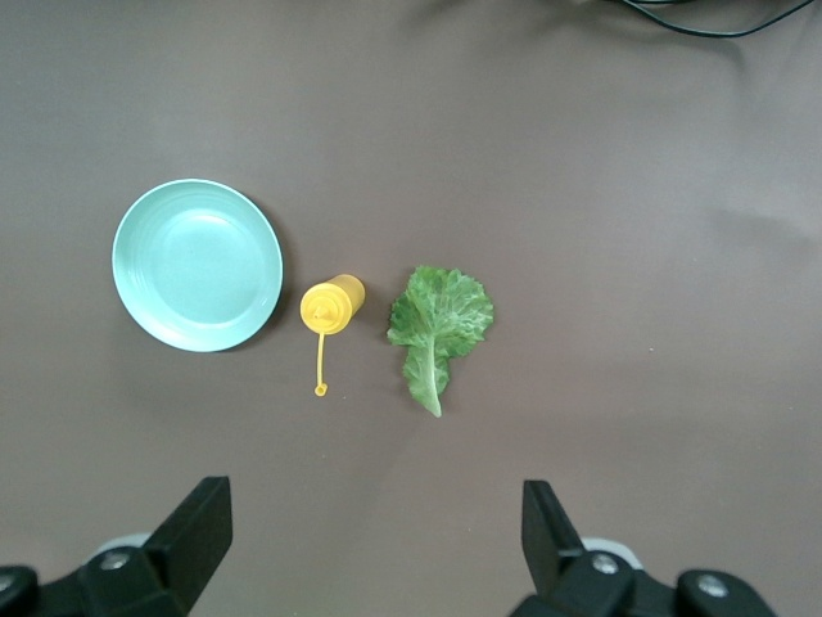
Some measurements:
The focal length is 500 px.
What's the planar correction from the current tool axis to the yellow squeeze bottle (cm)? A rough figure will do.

6 left, then 3 up

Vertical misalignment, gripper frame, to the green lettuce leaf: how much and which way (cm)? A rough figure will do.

1 up

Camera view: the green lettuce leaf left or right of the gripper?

right

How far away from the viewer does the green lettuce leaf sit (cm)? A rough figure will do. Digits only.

58

